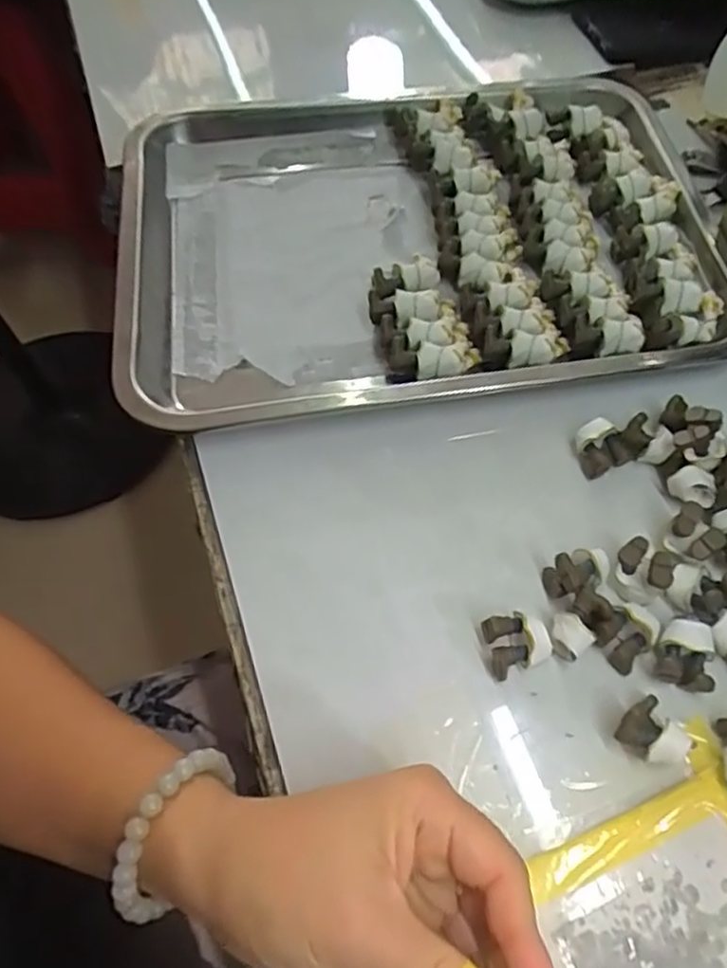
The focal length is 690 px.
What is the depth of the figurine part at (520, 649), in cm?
30.2
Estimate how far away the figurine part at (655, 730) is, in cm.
28.2
